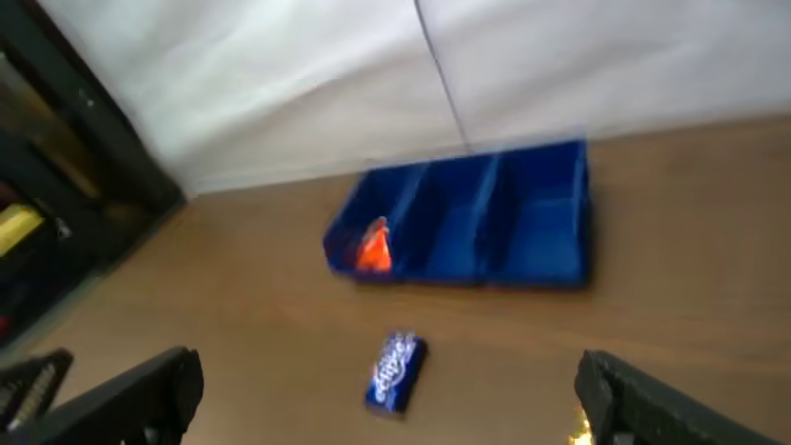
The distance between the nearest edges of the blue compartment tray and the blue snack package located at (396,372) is 2.4 inches.
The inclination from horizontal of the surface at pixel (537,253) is 2 deg.
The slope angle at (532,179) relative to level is 89 deg.
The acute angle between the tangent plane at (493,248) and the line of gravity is 4 deg.
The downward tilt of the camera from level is 35 deg.
